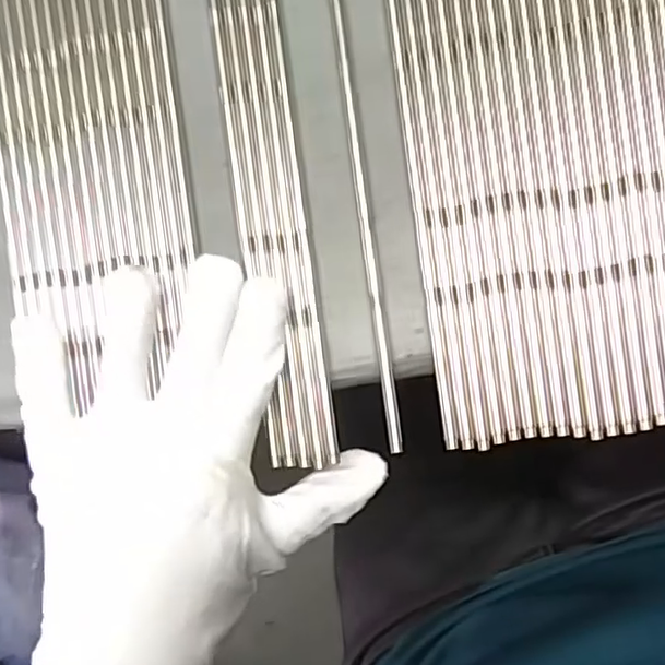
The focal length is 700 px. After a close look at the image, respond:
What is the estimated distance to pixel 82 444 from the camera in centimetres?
26.7

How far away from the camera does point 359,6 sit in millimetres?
292

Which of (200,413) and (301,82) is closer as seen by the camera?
(200,413)

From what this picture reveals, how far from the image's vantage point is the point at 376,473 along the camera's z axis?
29.0 cm

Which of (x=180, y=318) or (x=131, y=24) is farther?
(x=131, y=24)

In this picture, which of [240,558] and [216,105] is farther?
[216,105]

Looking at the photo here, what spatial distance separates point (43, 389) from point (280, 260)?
0.10m

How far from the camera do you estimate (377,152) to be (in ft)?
0.94

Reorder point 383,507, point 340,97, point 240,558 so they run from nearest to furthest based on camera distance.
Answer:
point 240,558 → point 340,97 → point 383,507

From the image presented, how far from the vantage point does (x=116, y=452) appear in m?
0.26

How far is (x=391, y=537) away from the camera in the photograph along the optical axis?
1.492 ft

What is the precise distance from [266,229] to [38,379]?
0.11 metres

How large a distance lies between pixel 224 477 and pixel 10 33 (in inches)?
8.18

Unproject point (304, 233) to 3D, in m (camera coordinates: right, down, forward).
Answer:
(-0.011, -0.038, 0.290)

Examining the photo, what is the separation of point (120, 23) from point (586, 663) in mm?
305

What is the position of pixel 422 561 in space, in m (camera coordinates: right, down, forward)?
(0.059, 0.152, 0.443)

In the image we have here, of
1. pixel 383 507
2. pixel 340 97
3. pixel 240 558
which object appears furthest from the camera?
pixel 383 507

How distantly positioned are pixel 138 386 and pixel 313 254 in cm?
8.7

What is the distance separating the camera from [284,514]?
0.913 ft

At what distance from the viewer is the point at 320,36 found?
295 millimetres

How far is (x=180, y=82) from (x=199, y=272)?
8.0 centimetres

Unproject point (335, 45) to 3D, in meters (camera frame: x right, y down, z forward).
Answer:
(0.002, -0.110, 0.293)

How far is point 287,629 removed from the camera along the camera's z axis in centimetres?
104.1
